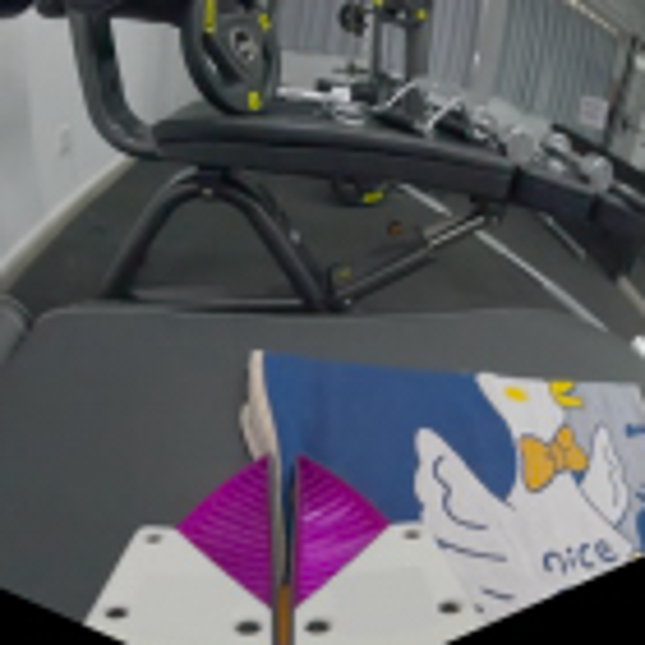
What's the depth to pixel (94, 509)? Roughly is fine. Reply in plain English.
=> Maybe 0.17 metres.
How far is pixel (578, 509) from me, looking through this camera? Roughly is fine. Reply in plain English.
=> Roughly 0.20 metres from the viewpoint.
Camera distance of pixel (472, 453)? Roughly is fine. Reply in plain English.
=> 0.22 metres.
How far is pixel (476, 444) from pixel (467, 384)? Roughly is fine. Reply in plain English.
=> 0.05 metres or so.
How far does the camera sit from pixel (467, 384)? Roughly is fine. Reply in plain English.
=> I'd estimate 0.27 metres.
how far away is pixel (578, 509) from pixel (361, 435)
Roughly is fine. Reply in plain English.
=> I get 0.16 metres.
